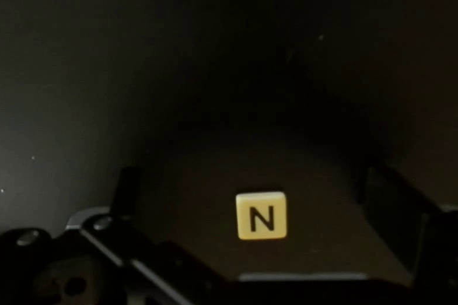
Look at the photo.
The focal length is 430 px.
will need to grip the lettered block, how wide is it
About 2.0cm
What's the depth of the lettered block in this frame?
About 16.9cm
